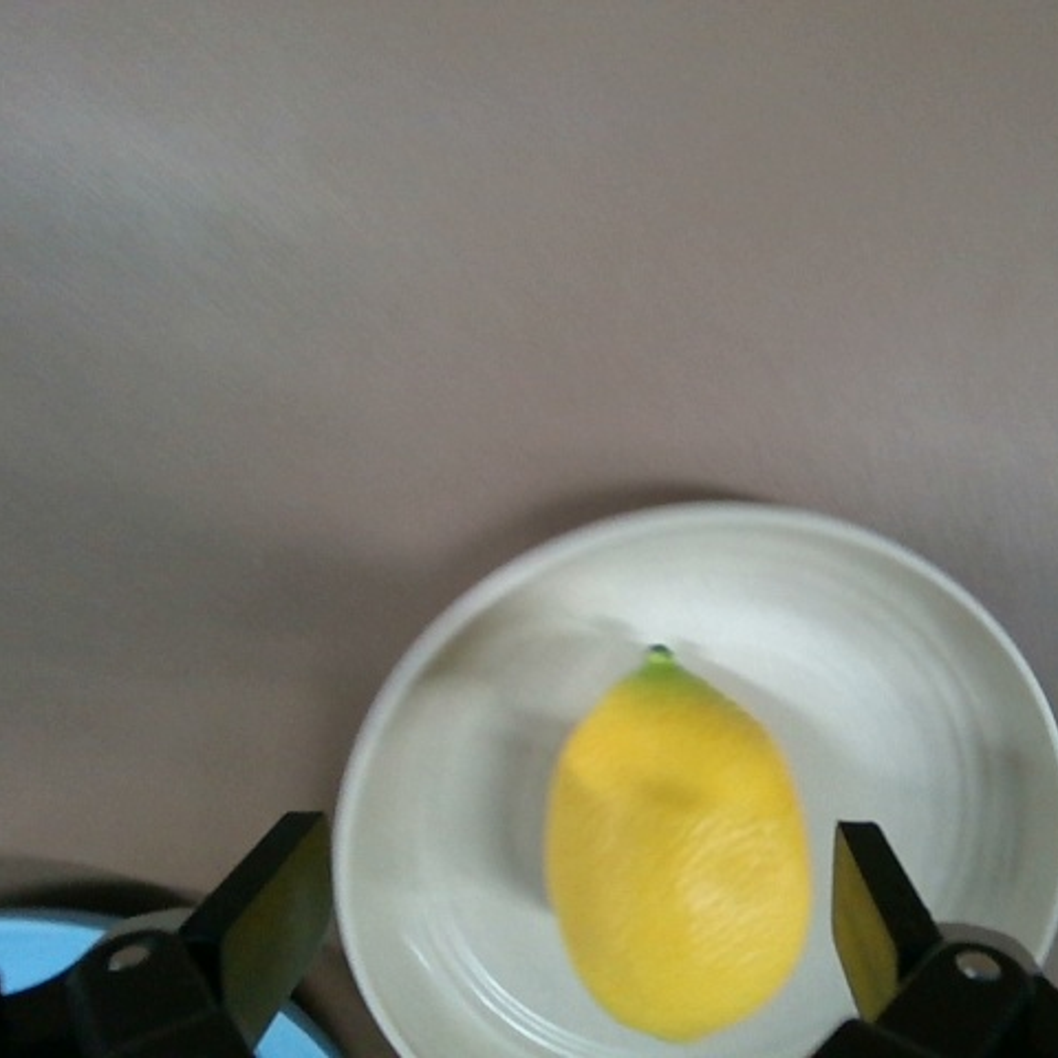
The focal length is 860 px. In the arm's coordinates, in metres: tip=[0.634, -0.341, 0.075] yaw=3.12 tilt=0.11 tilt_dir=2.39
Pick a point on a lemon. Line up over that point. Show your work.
Lemon: at (675, 851)
Spot straight below the gripper: (580, 801)
Error right in the picture: about 0.020 m
Error up in the picture: about -0.009 m
Picture right, in the arm's axes = (cos(yaw), sin(yaw)) = (cos(3.12), sin(3.12)) = (-1.000, 0.022)
Picture up, in the arm's axes = (-sin(yaw), cos(yaw)) = (-0.022, -1.000)
Move = error right * picture right + error up * picture up = 0.020 * (-1.000, 0.022) + (-0.009) * (-0.022, -1.000) = (-0.020, 0.009) m
Target = tip + move = (0.634, -0.341) + (-0.020, 0.009) = (0.614, -0.332) m
Length of the move = sqrt((-0.020)^2 + 0.009^2) = 0.022 m
Lined up before moving (within 0.02 m)? 0.022 >= 0.02, so no
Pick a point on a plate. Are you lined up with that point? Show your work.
Plate: at (962, 708)
Spot straight below the gripper: (580, 801)
Error right in the picture: about 0.105 m
Error up in the picture: about 0.002 m
Picture right, in the arm's axes = (cos(yaw), sin(yaw)) = (cos(3.12), sin(3.12)) = (-1.000, 0.022)
Picture up, in the arm's axes = (-sin(yaw), cos(yaw)) = (-0.022, -1.000)
Move = error right * picture right + error up * picture up = 0.105 * (-1.000, 0.022) + 0.002 * (-0.022, -1.000) = (-0.105, 0.000) m
Target = tip + move = (0.634, -0.341) + (-0.105, 0.000) = (0.529, -0.341) m
Length of the move = sqrt((-0.105)^2 + 0.000^2) = 0.105 m
Lined up (within 0.02 m)? 0.105 >= 0.02, so no
